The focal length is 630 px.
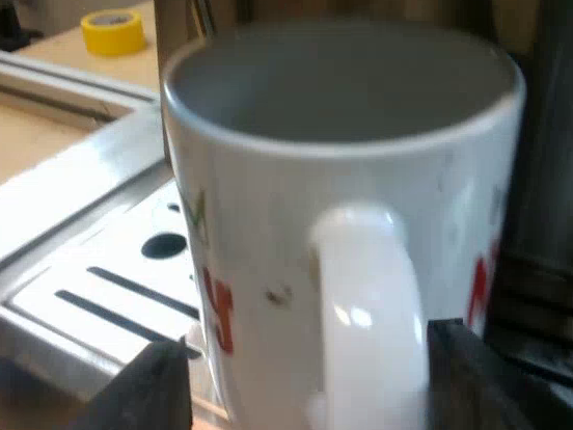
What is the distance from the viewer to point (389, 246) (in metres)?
0.12

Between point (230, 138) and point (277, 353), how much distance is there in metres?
0.05

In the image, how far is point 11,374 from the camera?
218 mm

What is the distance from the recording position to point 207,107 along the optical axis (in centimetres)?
15.8

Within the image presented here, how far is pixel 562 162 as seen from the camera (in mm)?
208

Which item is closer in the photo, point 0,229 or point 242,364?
point 242,364

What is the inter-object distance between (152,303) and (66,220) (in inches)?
3.21

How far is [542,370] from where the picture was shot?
0.19 metres

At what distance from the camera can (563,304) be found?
0.22 metres

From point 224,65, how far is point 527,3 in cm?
9.3

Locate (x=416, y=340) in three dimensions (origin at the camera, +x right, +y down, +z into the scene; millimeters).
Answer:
(21, 20, 99)

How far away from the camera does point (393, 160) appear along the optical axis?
0.12 metres

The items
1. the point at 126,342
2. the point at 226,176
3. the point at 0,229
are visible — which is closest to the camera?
the point at 226,176

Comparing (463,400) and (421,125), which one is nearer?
(463,400)

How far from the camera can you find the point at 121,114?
44.5 cm

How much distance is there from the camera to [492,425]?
0.09 m

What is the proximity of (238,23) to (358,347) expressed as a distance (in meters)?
0.18

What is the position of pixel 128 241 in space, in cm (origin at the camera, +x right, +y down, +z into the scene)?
(-6.5, 1.1, 26.0)

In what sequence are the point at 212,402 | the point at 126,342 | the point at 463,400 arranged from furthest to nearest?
the point at 126,342, the point at 212,402, the point at 463,400

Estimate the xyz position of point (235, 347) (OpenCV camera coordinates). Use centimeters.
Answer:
(-1.3, 3.3, 15.7)

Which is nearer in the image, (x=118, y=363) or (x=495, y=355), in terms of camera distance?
(x=495, y=355)

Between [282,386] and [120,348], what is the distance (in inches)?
3.04

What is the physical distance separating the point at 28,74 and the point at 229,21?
0.30m
